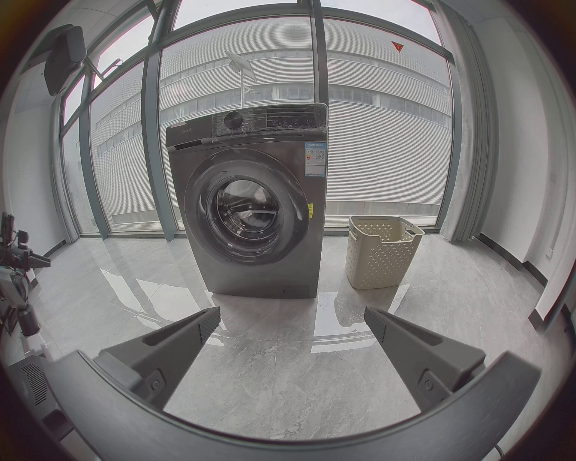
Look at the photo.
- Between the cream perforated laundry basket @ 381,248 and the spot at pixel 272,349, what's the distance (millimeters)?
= 647
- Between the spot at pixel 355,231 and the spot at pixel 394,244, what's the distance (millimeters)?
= 199
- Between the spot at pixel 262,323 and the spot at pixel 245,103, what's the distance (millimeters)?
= 1470
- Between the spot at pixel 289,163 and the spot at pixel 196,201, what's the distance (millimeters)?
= 381
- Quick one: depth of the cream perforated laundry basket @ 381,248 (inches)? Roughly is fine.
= 26
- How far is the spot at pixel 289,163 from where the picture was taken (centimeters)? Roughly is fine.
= 48
